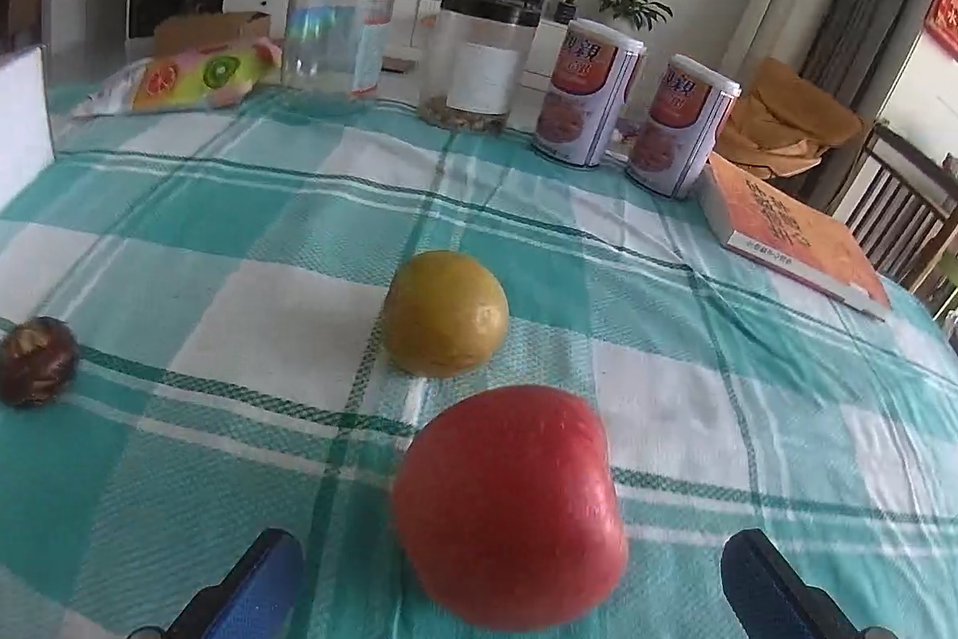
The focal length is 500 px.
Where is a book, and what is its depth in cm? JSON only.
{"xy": [751, 218], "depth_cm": 36.5}
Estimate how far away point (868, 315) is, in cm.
38.3
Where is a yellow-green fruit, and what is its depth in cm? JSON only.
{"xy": [445, 313], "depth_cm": 17.1}
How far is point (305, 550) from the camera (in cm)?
13.9
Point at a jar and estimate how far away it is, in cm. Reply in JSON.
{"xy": [472, 69], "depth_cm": 33.6}
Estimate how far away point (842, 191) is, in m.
1.768
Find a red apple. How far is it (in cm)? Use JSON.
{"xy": [508, 525], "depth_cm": 10.7}
